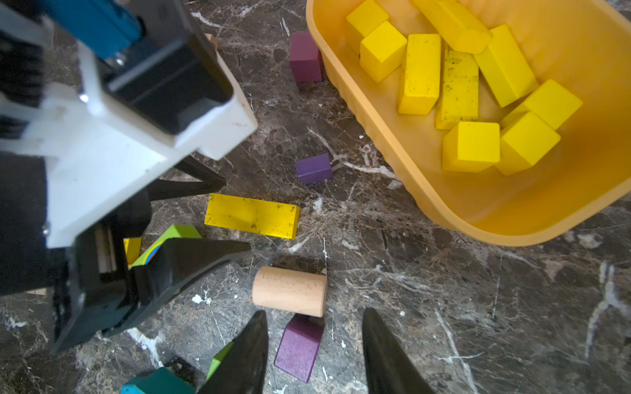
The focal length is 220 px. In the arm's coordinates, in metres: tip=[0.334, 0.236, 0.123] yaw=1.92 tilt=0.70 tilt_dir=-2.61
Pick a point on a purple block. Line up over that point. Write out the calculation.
Purple block: at (298, 345)
Going straight down, the gripper lands at: (334, 283)
Error right in the picture ~ -0.025 m
Error up in the picture ~ -0.040 m
Picture right, in the arm's axes = (cos(yaw), sin(yaw)) = (cos(1.92), sin(1.92)) = (-0.342, 0.940)
Picture up, in the arm's axes = (-sin(yaw), cos(yaw)) = (-0.940, -0.342)
Move = error right * picture right + error up * picture up = -0.025 * (-0.342, 0.940) + (-0.040) * (-0.940, -0.342) = (0.046, -0.010) m
New position = tip + move = (0.334, 0.236) + (0.046, -0.010) = (0.380, 0.226) m
Length of the move = sqrt(0.046**2 + (-0.010)**2) = 0.047 m
Lined up before moving (within 0.02 m)? 0.047 >= 0.02, so no
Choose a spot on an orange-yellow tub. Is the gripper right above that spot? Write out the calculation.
Orange-yellow tub: at (511, 235)
Going straight down, the gripper lands at: (334, 283)
Error right in the picture ~ 0.110 m
Error up in the picture ~ 0.036 m
Picture right, in the arm's axes = (cos(yaw), sin(yaw)) = (cos(1.92), sin(1.92)) = (-0.342, 0.940)
Picture up, in the arm's axes = (-sin(yaw), cos(yaw)) = (-0.940, -0.342)
Move = error right * picture right + error up * picture up = 0.110 * (-0.342, 0.940) + 0.036 * (-0.940, -0.342) = (-0.071, 0.091) m
New position = tip + move = (0.334, 0.236) + (-0.071, 0.091) = (0.263, 0.327) m
Length of the move = sqrt((-0.071)**2 + 0.091**2) = 0.115 m
Lined up (within 0.02 m)? 0.115 >= 0.02, so no
